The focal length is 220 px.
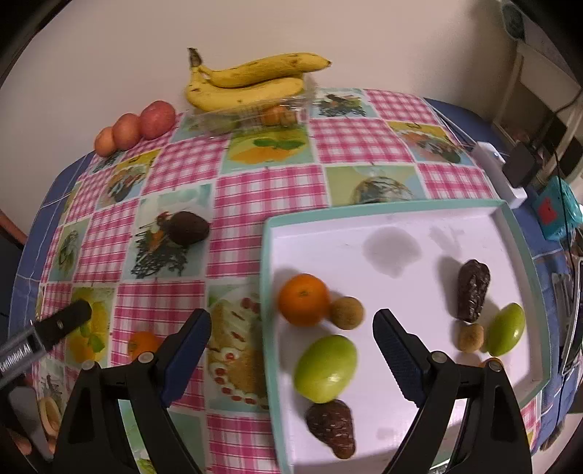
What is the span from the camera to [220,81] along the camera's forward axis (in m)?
0.242

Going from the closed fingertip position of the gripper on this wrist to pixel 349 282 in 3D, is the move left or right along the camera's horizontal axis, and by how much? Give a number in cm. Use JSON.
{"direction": "right", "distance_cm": 4.8}

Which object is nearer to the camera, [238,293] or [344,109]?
[238,293]

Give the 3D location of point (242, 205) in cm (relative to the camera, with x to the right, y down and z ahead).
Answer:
(-5.0, -4.7, 22.7)

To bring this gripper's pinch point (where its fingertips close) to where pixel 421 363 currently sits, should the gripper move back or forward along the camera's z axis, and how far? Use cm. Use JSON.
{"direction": "back", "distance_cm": 6.5}

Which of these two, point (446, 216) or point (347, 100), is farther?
point (347, 100)

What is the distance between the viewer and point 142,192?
0.255 meters

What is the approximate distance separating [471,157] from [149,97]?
61.1cm

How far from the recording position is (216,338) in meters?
0.172

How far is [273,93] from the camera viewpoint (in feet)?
0.786

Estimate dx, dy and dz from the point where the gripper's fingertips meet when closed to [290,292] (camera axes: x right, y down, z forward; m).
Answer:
(-0.001, -0.007, 0.023)

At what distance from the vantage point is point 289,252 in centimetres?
19.8

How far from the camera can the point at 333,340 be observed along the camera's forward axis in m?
0.136

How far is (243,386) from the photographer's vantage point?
5.99 inches

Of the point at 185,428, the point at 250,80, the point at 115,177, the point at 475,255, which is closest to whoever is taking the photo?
the point at 185,428

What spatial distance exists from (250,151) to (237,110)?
0.060 metres

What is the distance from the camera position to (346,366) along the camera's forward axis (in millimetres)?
123

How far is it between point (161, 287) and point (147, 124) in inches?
12.24

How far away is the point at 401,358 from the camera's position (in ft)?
0.246

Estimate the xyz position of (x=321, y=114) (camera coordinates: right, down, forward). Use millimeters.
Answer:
(50, -214, 303)

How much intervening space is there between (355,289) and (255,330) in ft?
0.293

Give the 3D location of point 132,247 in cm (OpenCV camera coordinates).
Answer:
(-19.2, -0.4, 22.2)

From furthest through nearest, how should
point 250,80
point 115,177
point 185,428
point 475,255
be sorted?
point 115,177, point 250,80, point 475,255, point 185,428

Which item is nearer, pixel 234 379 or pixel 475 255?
pixel 234 379

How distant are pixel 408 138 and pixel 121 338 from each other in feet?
1.438

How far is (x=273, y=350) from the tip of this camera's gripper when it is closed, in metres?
0.038

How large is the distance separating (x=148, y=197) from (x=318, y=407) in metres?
0.300
